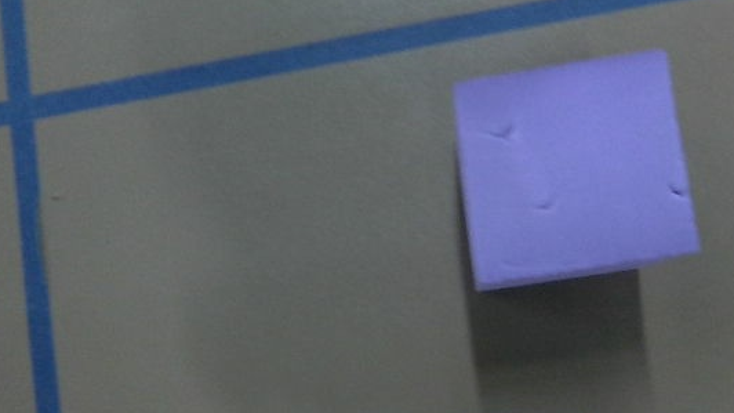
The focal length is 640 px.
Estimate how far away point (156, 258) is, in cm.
24.7
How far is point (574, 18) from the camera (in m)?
0.24
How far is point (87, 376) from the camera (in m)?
0.24
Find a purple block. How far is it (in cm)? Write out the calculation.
Location: (576, 174)
Endpoints: (462, 188), (682, 153)
Span in pixels = √((682 − 462)² + (188 − 153)²) = 223 px
Physical span ≈ 6.2 cm
Depth = focal length × physical span ÷ span in pixels = 640 × 6.2 ÷ 223 = 17.8 cm
